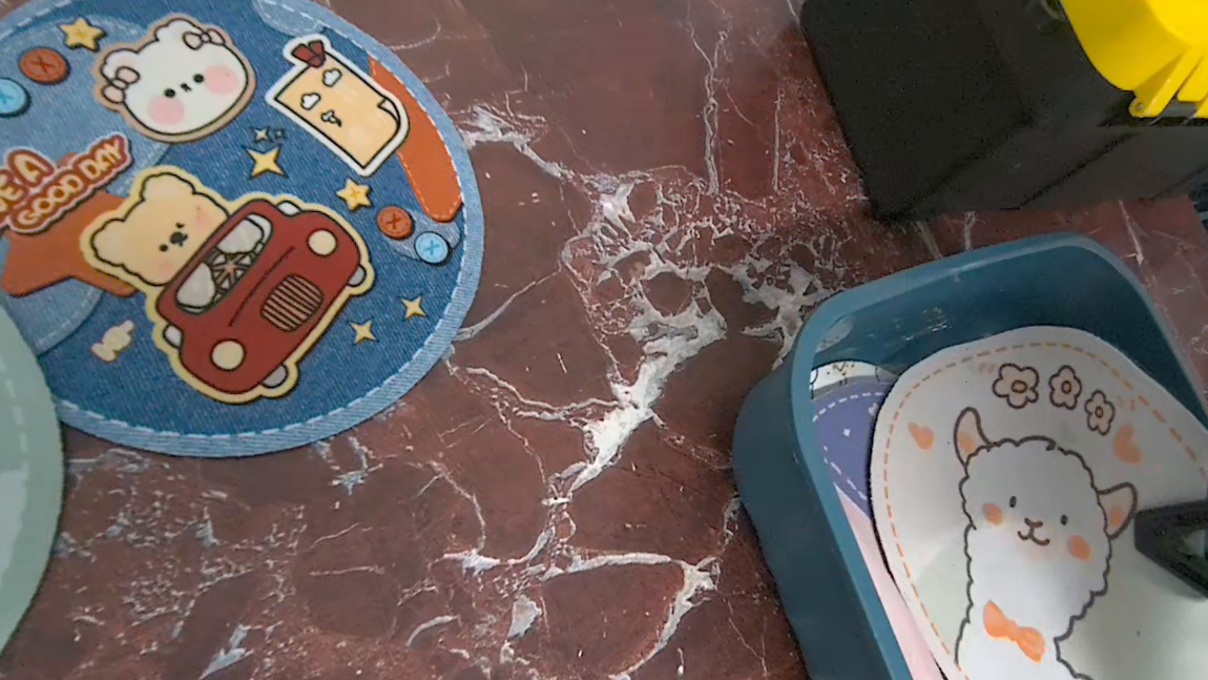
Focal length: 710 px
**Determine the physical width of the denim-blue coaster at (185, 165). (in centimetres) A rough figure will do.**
17 cm.

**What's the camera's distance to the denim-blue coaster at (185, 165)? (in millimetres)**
252 mm.

